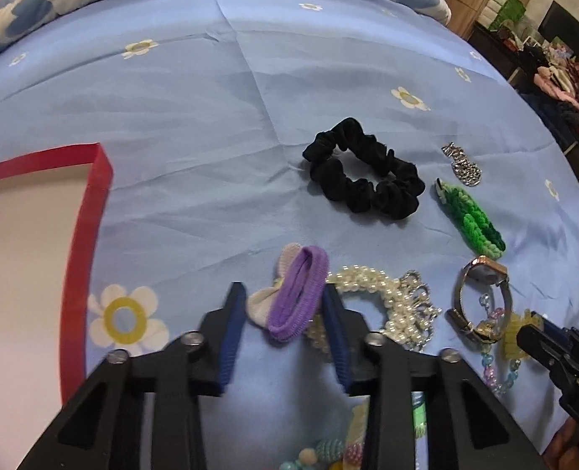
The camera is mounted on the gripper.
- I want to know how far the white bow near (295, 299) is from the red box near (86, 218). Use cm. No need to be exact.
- 12 centimeters.
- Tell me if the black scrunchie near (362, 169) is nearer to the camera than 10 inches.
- Yes.
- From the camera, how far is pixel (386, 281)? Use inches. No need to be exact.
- 5 inches.
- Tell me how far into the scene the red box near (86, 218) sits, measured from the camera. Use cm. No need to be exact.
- 11 centimeters.
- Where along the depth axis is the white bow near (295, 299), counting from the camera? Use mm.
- 118 millimeters.
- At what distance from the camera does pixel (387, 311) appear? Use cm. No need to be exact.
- 14 centimeters.
